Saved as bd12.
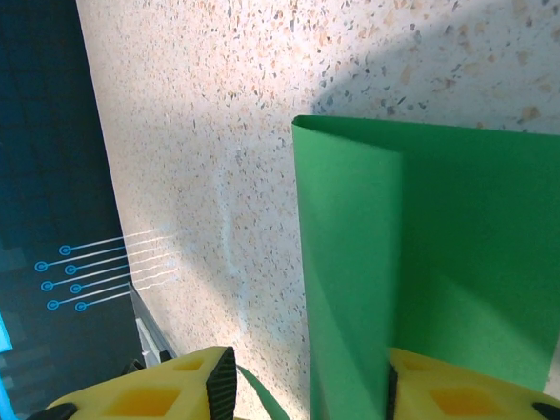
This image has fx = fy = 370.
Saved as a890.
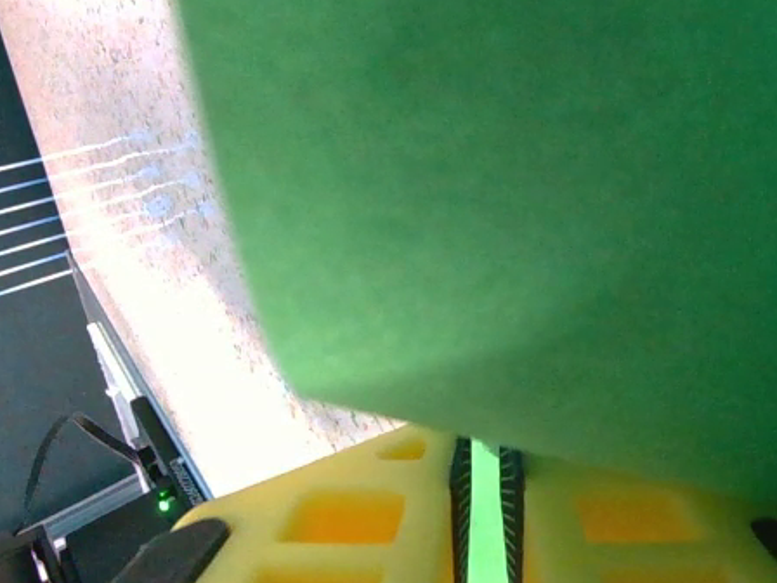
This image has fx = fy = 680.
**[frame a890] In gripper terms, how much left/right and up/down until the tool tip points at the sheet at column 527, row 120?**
Just 0.3 cm right and 5.1 cm up.

